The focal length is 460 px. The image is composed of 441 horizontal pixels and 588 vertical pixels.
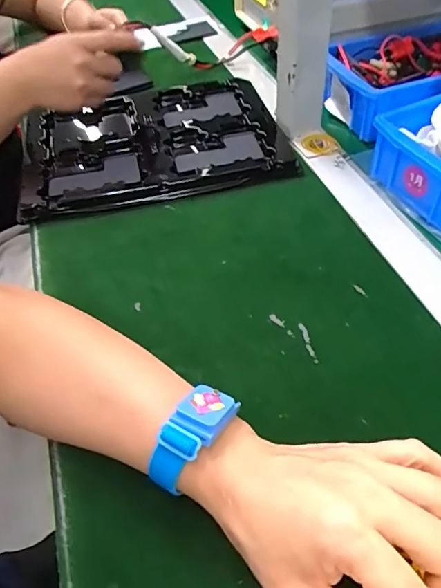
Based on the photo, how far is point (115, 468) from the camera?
0.289 meters

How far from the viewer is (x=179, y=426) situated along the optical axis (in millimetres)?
246

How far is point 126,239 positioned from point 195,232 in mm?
67

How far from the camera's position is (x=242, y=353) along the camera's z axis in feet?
1.139

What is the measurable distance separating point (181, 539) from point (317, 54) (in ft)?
1.446

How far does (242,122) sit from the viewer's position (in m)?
0.526

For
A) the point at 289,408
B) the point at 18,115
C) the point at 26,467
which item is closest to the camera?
the point at 289,408

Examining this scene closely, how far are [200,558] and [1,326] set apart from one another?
18.2cm

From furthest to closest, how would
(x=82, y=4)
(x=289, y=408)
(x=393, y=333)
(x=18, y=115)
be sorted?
(x=82, y=4)
(x=18, y=115)
(x=393, y=333)
(x=289, y=408)

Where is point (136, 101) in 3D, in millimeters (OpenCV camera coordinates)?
(-111, -254, 601)

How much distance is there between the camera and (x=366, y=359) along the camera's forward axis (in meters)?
0.338

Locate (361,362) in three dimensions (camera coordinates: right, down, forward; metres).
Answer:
(0.104, 0.051, 0.336)

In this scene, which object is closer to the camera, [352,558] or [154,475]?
[352,558]

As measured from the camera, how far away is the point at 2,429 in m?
1.087

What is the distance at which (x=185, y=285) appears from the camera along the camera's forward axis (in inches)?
15.76

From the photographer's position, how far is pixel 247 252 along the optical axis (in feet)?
1.383

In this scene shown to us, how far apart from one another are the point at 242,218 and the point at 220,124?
0.145 metres

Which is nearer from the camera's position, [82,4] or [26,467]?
[82,4]

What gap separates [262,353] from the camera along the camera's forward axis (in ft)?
1.141

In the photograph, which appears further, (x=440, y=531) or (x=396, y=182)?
(x=396, y=182)

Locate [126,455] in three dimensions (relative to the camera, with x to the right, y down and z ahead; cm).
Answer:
(-5.7, 9.7, 27.3)

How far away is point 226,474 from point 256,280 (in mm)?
195

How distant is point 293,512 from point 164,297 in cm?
22.5
